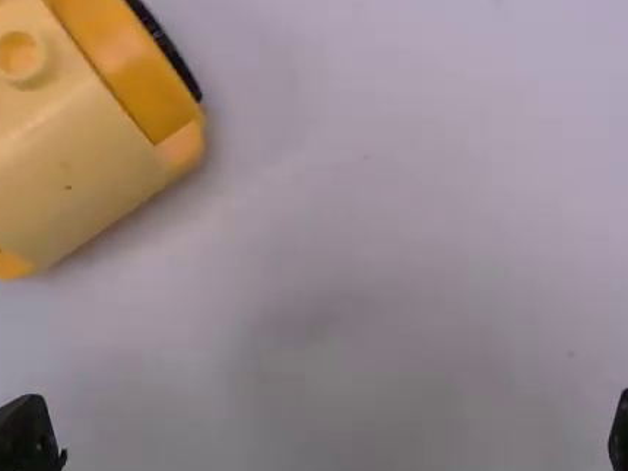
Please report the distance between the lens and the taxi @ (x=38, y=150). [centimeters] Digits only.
9.7
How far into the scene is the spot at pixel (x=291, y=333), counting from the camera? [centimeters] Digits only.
13.4
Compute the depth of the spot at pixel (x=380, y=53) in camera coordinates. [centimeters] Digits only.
13.9
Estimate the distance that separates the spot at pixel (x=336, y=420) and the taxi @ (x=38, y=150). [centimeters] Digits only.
8.5
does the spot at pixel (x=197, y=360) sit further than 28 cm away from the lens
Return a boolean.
false
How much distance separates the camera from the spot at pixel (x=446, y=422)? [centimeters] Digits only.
13.5
